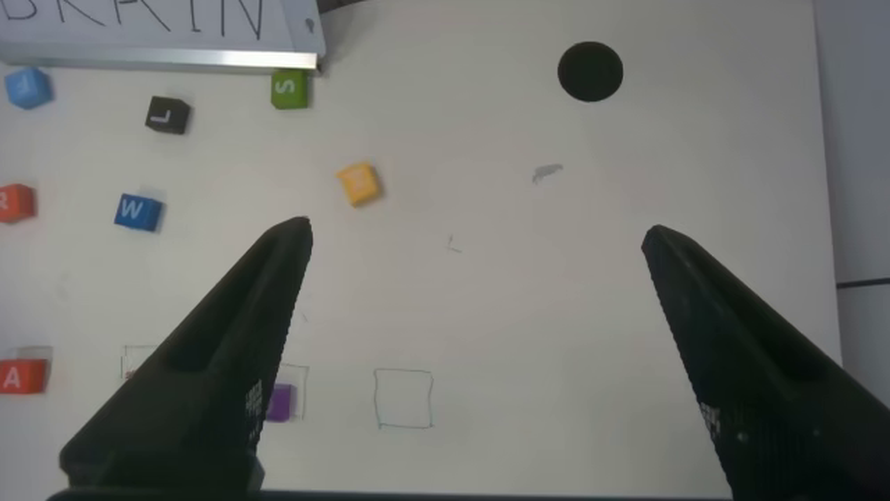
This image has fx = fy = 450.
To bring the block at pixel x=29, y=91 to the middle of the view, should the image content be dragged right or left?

right

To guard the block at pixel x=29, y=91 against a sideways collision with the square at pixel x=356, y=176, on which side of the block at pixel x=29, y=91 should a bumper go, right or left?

right

